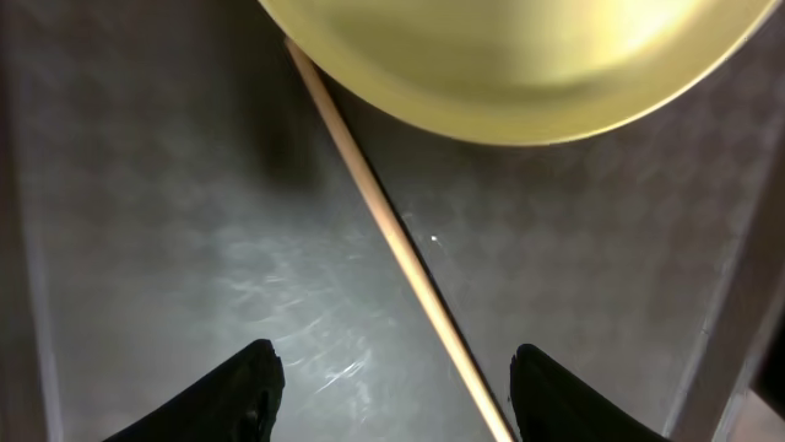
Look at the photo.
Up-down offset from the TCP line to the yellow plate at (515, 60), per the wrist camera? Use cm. 6.2 up
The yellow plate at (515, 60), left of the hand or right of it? right
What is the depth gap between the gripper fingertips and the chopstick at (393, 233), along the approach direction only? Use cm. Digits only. 5.8
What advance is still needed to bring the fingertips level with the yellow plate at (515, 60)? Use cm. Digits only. 7.1
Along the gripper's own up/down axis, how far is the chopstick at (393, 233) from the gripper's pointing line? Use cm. 0.4 up
